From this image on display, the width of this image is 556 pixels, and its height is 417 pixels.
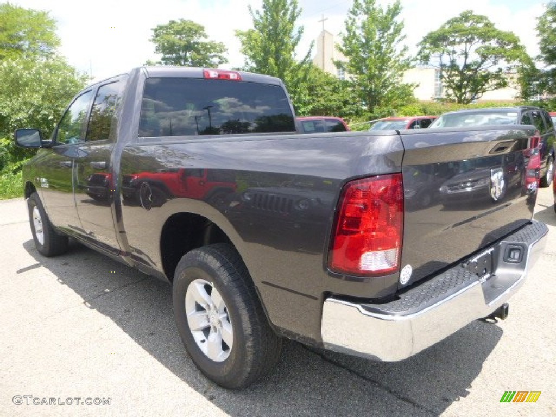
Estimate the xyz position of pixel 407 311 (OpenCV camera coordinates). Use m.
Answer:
(0.51, 0.41, 1.58)

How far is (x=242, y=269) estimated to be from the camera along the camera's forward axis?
2.11 meters

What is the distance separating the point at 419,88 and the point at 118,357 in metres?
50.8

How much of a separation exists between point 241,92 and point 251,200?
1.74 m

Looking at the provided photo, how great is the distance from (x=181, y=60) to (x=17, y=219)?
123 ft

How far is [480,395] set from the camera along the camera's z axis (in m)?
2.21

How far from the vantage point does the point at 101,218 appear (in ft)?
10.3

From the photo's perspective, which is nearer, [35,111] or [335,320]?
[335,320]

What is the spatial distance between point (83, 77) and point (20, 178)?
17.5 feet

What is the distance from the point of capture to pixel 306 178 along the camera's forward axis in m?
1.68

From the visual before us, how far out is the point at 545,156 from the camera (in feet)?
26.9

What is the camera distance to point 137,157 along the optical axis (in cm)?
263

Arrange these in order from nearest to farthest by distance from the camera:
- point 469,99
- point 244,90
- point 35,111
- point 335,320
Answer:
point 335,320 < point 244,90 < point 35,111 < point 469,99

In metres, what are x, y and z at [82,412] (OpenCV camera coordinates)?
(-1.08, 1.13, 2.20)

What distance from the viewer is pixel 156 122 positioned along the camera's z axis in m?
2.91

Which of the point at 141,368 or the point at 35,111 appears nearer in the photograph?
the point at 141,368

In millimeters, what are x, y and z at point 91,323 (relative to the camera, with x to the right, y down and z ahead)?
(-1496, 925, 3195)

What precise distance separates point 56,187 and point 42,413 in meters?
2.30

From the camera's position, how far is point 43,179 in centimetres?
423

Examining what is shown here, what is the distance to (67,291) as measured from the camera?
3855 millimetres

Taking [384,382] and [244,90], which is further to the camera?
[244,90]

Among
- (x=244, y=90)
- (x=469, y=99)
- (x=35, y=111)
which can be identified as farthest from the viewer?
(x=469, y=99)

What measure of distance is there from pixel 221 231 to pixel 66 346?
148cm
